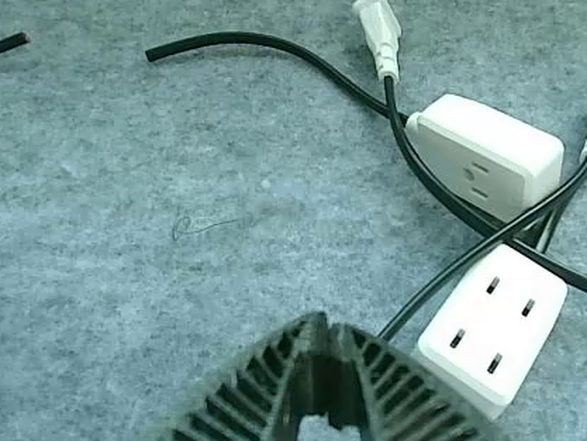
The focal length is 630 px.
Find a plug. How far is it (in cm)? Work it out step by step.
Position in the image: (482, 343)
Opposite edges: (449, 295), (535, 356)
Span in the image = √((535 - 449)² + (356 - 295)²) = 105 px
True span ≈ 2.9 cm
Distance from the camera = focal length × true span / span in the image = 630 × 2.9 / 105 = 17.4 cm
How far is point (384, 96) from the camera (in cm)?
25.6
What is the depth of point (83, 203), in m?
0.217
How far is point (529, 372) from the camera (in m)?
0.191
